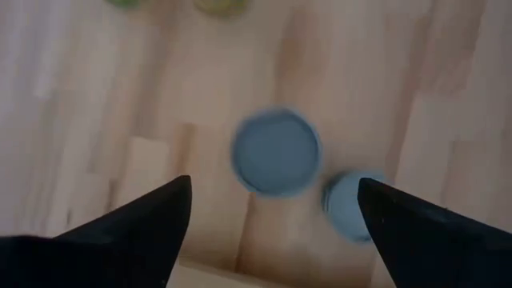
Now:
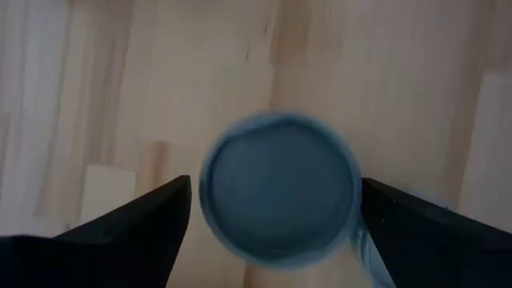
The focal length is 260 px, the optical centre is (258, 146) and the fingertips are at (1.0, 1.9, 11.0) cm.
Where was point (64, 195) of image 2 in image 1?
[112, 159]
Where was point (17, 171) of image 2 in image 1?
[74, 140]
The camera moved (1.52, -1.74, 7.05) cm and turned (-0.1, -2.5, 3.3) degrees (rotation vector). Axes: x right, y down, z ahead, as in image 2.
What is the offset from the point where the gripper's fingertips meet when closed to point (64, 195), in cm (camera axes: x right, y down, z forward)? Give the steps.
In image 1: (112, 159)
Lens distortion: small
With the camera's turn undone = (112, 159) rotated by (0.1, 2.5, -3.3) degrees = (128, 166)
Shift in x = 128 - 64 = 64 px
Pixels from centre = 128 - 258 = -130 px
Depth = (focal length * move right - pixels from centre * move ahead) / shift = (260 * 1.52 - (-130) * 7.05) / 64 = (395.2 - (-916.5)) / 64 = 1311.7 / 64 = 20.5 cm
Right of the camera: about -15.5 cm
Down from the camera: about 3.9 cm
Offset = (right, down, depth) - fingertips = (-15.5, 3.9, 20.5) - (1.0, 1.9, 11.0) = (-16.5, 2.0, 9.5) cm
If I closed now, would that point be between the fingertips? no
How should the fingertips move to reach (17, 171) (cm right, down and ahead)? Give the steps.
In image 1: (74, 140)
Lens distortion: small
With the camera's turn undone = (74, 140) rotated by (0.1, 2.5, -3.3) degrees = (90, 150)
Shift in x = 90 - 17 = 73 px
Pixels from centre = 90 - 258 = -168 px
Depth = (focal length * move right - pixels from centre * move ahead) / shift = (260 * 1.52 - (-168) * 7.05) / 73 = (395.2 - (-1184.4)) / 73 = 1579.6 / 73 = 21.6 cm
Right of the camera: about -20.3 cm
Down from the camera: about 2.1 cm
Offset = (right, down, depth) - fingertips = (-20.3, 2.1, 21.6) - (1.0, 1.9, 11.0) = (-21.3, 0.2, 10.6) cm
If I closed now, would that point be between the fingertips? no
